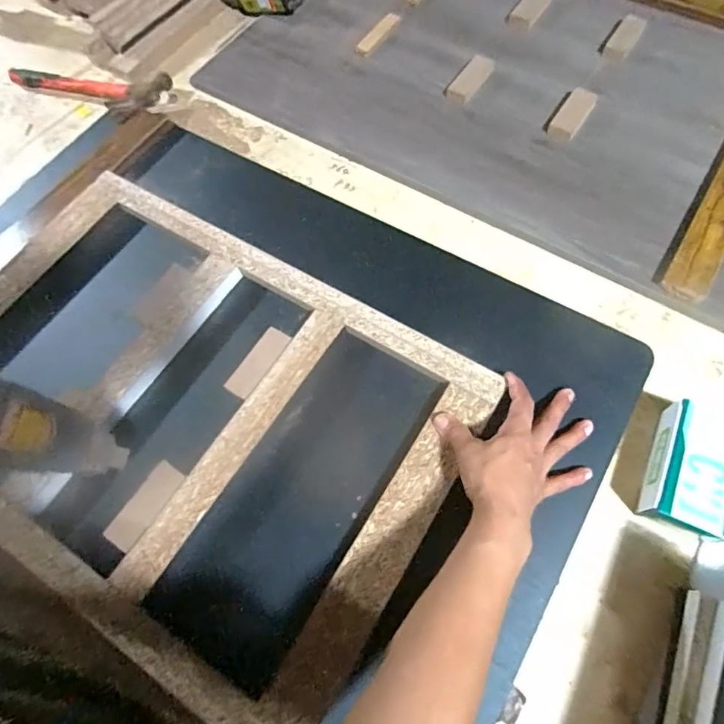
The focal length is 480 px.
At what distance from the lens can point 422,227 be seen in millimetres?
594

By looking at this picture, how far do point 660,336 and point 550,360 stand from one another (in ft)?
0.434

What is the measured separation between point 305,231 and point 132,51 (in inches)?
17.25

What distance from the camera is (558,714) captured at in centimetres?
38.3

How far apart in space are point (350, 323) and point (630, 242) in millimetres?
337

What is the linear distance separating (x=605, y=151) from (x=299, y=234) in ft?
1.301

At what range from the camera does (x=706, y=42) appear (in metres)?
0.636

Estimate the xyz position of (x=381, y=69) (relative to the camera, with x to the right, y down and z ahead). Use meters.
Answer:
(0.031, -0.414, 0.672)

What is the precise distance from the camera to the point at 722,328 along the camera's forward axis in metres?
0.484

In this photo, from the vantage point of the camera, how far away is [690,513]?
380 millimetres

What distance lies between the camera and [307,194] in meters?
0.611

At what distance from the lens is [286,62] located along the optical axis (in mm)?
721

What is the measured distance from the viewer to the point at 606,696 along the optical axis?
0.383 m

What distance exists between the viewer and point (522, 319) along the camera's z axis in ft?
1.663

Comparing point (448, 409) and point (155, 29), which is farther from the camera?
point (155, 29)

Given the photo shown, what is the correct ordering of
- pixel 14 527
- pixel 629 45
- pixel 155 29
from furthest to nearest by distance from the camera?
pixel 155 29 > pixel 629 45 > pixel 14 527

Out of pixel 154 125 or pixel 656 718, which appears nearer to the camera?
pixel 656 718

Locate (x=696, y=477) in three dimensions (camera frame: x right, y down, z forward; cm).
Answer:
(28.9, 10.0, 38.9)

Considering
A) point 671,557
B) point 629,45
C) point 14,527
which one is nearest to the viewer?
point 671,557

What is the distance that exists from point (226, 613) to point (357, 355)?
0.263 metres

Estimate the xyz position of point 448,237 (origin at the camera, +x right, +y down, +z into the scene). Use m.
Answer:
(0.109, -0.155, 0.586)

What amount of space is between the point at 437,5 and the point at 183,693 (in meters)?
0.914
